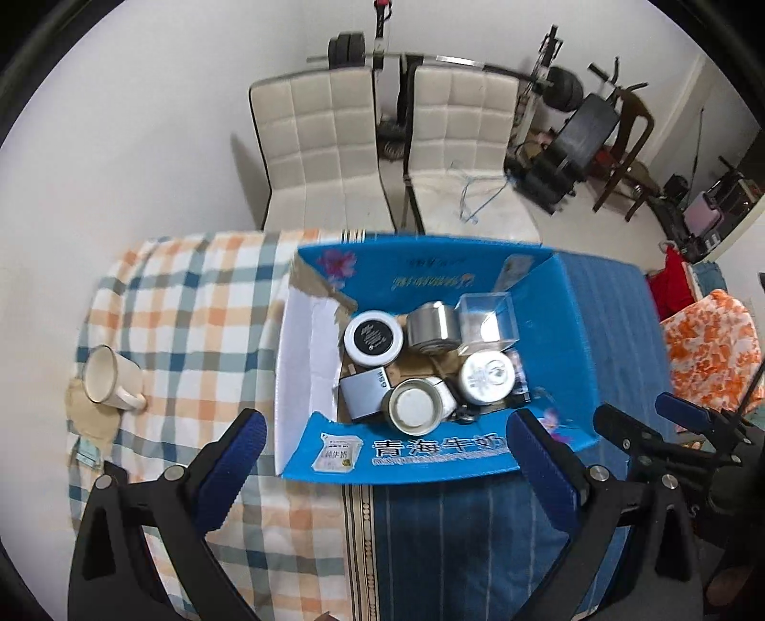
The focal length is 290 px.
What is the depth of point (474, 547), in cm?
26.1
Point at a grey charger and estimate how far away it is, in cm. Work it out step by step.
Location: (364, 394)
Opposite edges: (343, 401), (390, 385)
Span in pixels = sqrt((390 - 343)**2 + (401 - 385)**2) = 50 px
Physical span ~ 5.3 cm
Depth = focal length * physical span / span in pixels = 290 * 5.3 / 50 = 30.7 cm
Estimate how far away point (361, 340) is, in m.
0.33
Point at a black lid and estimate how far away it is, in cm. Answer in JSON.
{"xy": [373, 337], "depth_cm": 33.5}
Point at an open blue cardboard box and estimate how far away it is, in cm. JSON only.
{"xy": [569, 335], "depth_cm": 27.4}
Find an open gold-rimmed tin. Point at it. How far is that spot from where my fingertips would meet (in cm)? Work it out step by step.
Where the fingertips would meet: pixel (382, 400), depth ~ 13.1 cm
Open gold-rimmed tin: pixel (412, 404), depth ~ 28.4 cm
Forward = object depth - fingertip depth = 28.4 - 13.1 = 15.3 cm
Right of the fingertips ~ 3.0 cm
Down from the fingertips ~ 4.5 cm
Distance = sqrt(forward**2 + right**2 + down**2) = sqrt(15.3**2 + 3.0**2 + 4.5**2) = 16.2 cm
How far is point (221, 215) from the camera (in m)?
0.78
